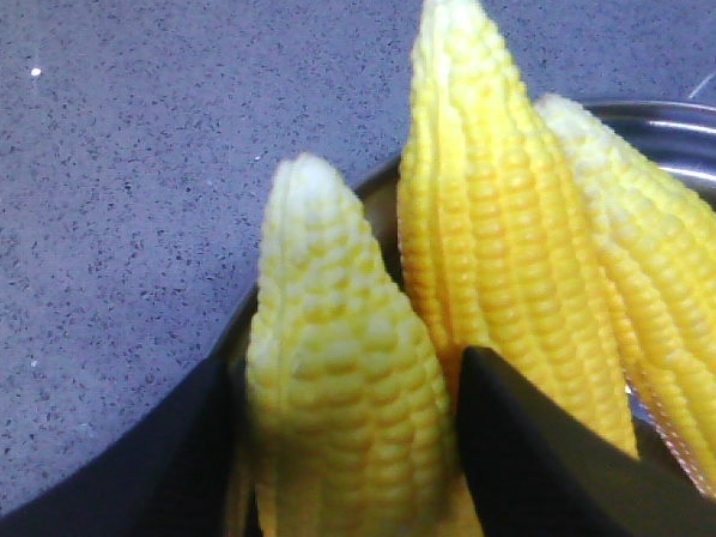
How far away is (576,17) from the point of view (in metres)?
0.36

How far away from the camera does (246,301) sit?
14.1 cm

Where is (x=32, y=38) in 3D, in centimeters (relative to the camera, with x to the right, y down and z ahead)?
(-17.9, -12.6, 32.1)

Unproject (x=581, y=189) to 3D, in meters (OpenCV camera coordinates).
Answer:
(0.052, -0.018, 0.139)

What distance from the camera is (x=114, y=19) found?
1.082ft

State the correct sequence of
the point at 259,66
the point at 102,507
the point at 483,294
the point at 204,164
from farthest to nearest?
the point at 259,66 → the point at 204,164 → the point at 483,294 → the point at 102,507

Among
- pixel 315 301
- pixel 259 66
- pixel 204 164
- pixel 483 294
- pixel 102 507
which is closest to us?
pixel 102 507

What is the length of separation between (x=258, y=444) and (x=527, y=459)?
50 millimetres

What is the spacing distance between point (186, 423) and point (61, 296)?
0.21 m

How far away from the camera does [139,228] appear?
0.935 feet

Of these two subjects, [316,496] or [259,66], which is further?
[259,66]

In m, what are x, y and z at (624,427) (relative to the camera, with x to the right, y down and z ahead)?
(0.060, 0.036, 0.138)

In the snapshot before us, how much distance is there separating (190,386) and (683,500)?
2.84 inches

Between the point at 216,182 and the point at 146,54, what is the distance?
9.1 centimetres

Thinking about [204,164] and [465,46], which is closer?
[465,46]

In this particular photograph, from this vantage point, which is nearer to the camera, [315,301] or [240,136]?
[315,301]

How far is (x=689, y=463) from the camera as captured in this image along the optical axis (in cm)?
16.4

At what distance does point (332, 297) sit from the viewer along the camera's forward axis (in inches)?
4.15

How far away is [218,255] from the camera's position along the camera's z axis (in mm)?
283

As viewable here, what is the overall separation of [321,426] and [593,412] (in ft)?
0.21

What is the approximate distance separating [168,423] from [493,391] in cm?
5.2

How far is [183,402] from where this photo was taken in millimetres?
95

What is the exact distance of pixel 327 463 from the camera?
10.7 centimetres
